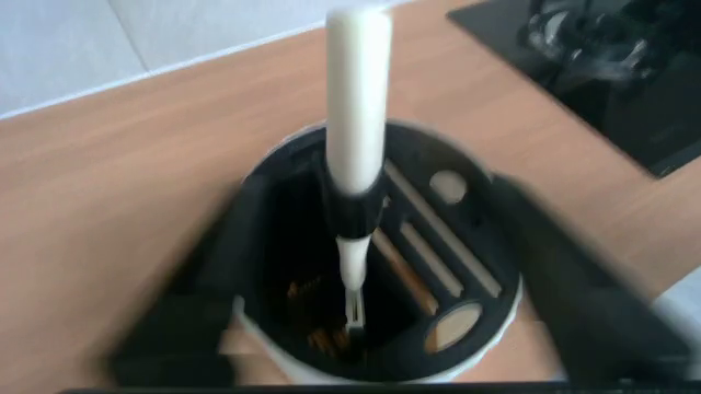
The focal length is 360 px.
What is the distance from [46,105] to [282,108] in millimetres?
318

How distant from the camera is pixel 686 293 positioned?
349 millimetres

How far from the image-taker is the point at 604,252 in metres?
0.384

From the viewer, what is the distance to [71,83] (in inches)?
19.10

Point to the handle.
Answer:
[358,99]

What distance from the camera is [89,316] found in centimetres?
32.6

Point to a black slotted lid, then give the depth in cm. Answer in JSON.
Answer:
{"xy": [439, 236], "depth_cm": 17.0}

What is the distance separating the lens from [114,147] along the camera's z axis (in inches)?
17.45

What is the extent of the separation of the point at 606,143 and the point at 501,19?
0.273 m

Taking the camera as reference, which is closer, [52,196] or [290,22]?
[52,196]

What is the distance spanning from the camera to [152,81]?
519mm

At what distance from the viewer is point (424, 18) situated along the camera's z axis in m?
0.610

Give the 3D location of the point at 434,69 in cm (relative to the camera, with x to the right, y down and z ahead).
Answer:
(13.5, -20.0, 54.1)

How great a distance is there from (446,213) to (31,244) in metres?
0.417

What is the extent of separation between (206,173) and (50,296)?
18.8cm

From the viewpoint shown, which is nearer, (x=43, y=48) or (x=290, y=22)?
(x=43, y=48)

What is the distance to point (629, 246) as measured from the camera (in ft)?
1.285

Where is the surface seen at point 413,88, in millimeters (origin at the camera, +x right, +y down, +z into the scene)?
(99, -164, 518)
